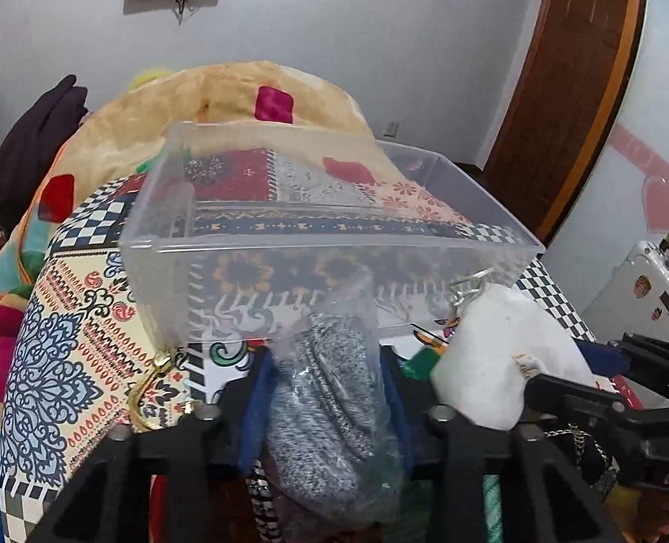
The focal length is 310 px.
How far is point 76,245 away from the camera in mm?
178

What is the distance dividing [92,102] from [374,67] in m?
1.398

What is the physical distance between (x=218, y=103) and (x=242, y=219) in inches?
16.55

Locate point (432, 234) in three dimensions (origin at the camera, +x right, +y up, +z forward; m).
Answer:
(0.101, 0.038, 0.302)

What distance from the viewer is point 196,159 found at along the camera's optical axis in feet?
0.730

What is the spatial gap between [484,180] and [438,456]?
7.866 ft

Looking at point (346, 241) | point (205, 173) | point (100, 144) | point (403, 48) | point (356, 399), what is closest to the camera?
point (356, 399)

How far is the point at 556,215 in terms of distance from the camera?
1005 mm

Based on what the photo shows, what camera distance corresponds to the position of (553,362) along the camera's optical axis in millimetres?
111

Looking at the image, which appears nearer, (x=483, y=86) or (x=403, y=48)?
(x=403, y=48)

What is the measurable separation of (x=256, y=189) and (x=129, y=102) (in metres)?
0.511

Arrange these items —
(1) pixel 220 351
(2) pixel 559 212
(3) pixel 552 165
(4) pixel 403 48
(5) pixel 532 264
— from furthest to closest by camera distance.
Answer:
1. (3) pixel 552 165
2. (4) pixel 403 48
3. (2) pixel 559 212
4. (5) pixel 532 264
5. (1) pixel 220 351

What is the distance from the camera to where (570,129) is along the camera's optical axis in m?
1.289

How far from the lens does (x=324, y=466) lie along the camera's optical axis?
80 millimetres

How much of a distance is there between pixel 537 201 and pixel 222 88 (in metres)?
1.921

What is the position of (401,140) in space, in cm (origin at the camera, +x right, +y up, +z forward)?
(41.4, 80.6, 174.0)

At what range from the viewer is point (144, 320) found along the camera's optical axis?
0.398 ft

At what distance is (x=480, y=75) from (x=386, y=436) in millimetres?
2185

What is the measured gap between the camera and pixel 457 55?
4.572 ft

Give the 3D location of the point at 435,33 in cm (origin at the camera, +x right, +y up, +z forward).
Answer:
(56.8, 132.3, 125.3)

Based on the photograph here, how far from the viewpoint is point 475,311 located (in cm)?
13.6

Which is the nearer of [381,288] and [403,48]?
[381,288]

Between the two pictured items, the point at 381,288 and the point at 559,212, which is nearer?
the point at 381,288
